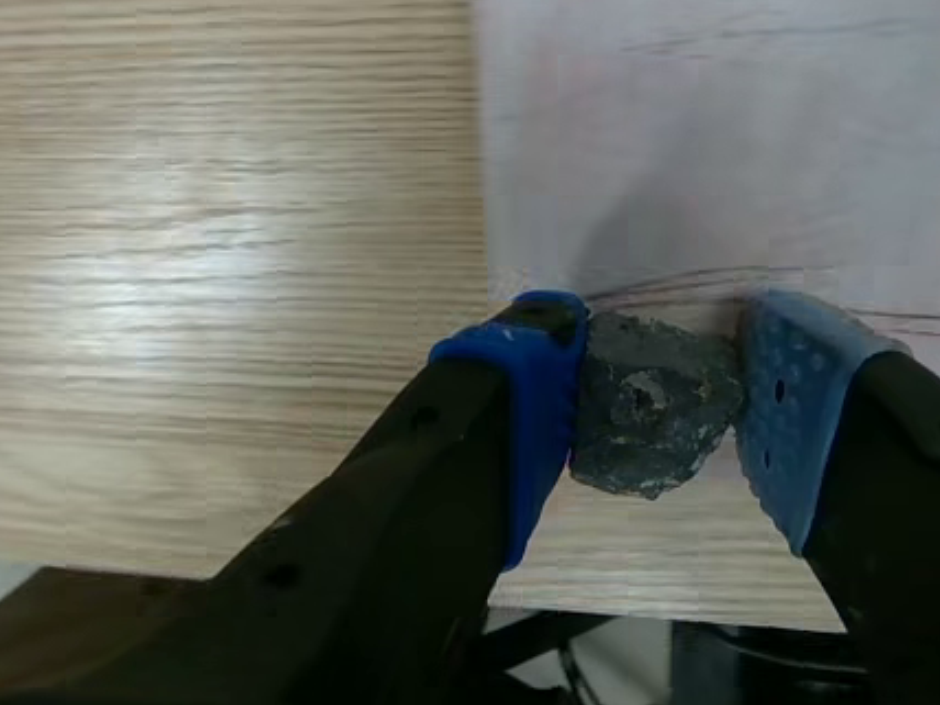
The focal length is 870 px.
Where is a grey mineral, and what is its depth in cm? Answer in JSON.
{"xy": [642, 416], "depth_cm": 12.9}
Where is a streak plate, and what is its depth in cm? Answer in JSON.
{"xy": [756, 84], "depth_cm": 10.0}
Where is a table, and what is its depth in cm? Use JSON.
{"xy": [141, 104], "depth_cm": 12.5}
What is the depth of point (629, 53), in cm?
10.0
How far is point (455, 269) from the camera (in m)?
0.131
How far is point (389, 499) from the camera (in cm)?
8.3
